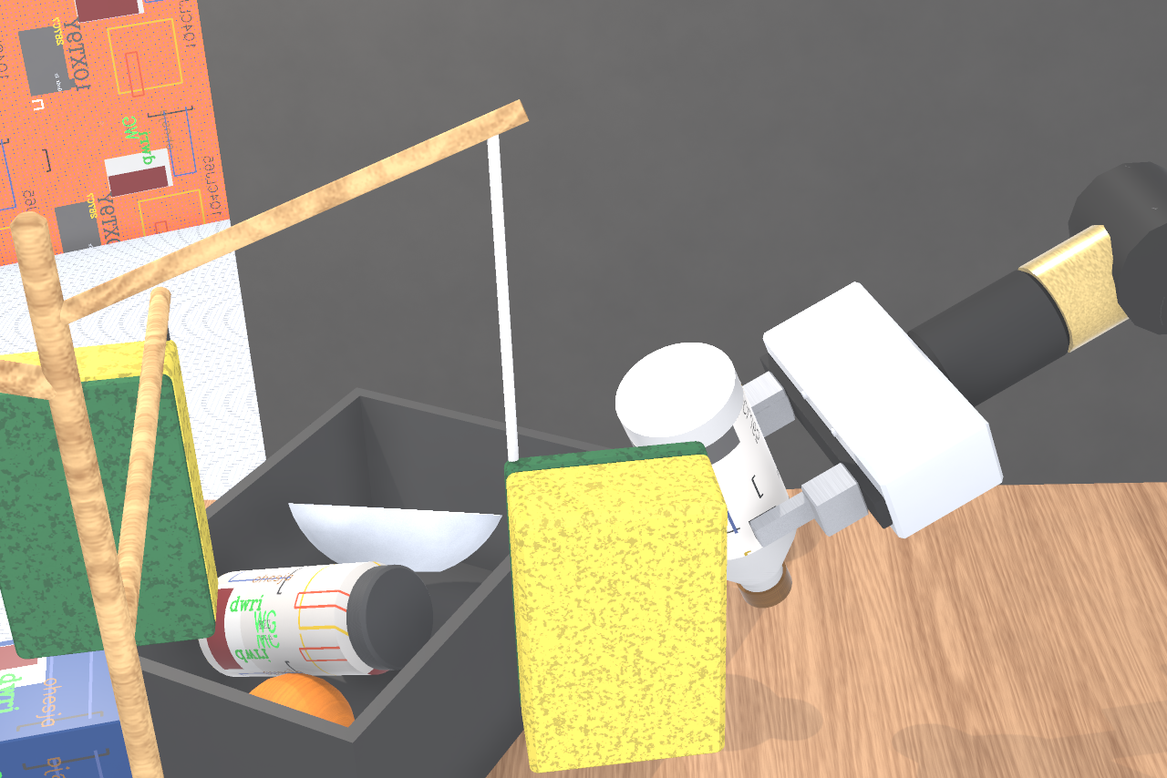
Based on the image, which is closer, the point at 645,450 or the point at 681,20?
the point at 645,450

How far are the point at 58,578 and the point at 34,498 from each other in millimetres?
36

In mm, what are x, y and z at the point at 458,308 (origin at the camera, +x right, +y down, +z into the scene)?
(-109, -70, 1454)

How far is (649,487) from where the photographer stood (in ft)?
1.430

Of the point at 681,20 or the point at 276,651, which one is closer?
the point at 276,651

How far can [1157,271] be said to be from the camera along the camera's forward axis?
87.2 centimetres

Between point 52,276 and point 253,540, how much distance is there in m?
0.659

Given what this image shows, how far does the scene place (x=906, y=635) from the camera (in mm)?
1071

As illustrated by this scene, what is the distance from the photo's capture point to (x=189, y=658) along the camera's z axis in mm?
1010

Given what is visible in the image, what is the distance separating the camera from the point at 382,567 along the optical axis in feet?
3.051

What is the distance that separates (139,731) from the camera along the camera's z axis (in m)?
0.473

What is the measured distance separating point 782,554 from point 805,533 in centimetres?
28.2

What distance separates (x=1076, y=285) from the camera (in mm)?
879

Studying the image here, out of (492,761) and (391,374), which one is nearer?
(492,761)

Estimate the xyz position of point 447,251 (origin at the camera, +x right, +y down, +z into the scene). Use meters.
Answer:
(-0.117, -0.118, 1.427)

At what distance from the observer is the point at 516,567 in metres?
0.432

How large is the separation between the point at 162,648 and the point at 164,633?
0.366 meters
